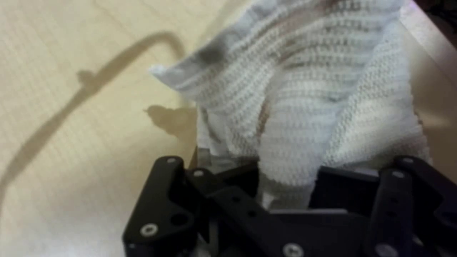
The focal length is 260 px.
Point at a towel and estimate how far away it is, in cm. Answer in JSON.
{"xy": [295, 81], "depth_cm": 12.2}
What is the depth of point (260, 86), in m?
0.14
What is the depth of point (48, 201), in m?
0.15
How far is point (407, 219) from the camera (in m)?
0.08
